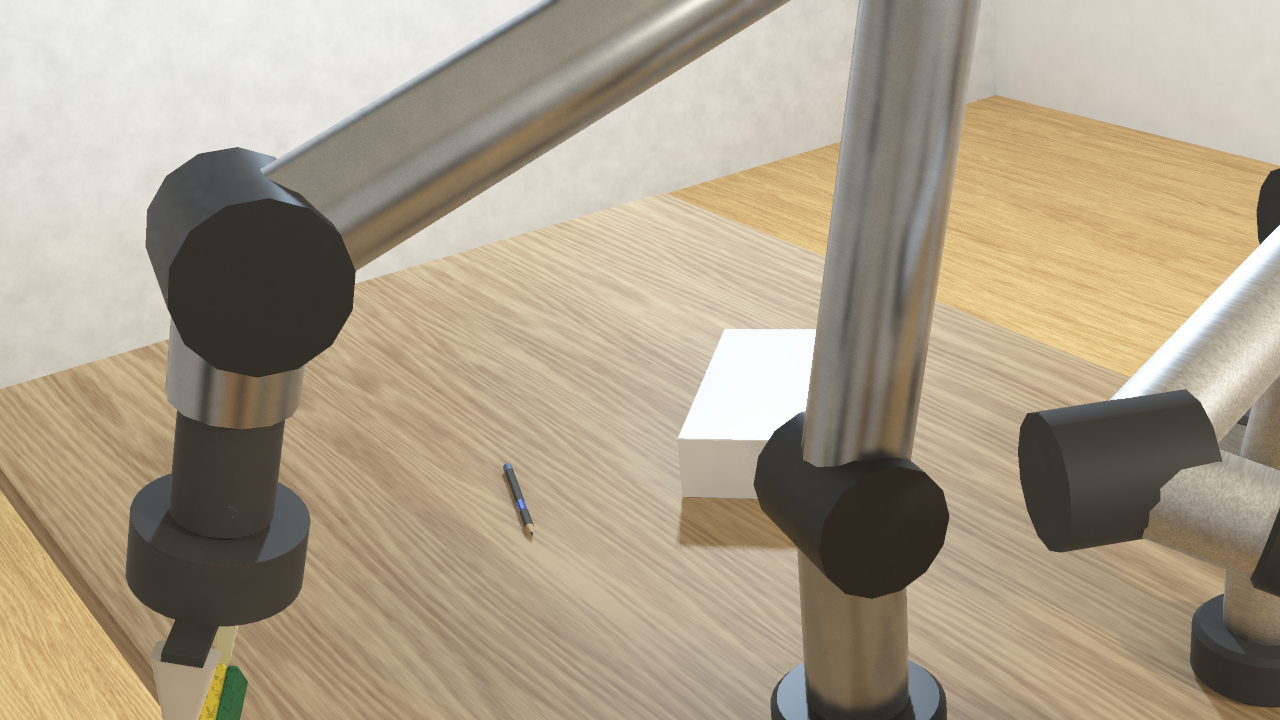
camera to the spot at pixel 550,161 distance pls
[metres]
4.62 meters
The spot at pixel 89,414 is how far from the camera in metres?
1.60 meters
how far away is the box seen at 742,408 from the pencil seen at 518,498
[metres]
0.19 meters
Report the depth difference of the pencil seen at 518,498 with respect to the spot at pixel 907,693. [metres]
0.34 meters
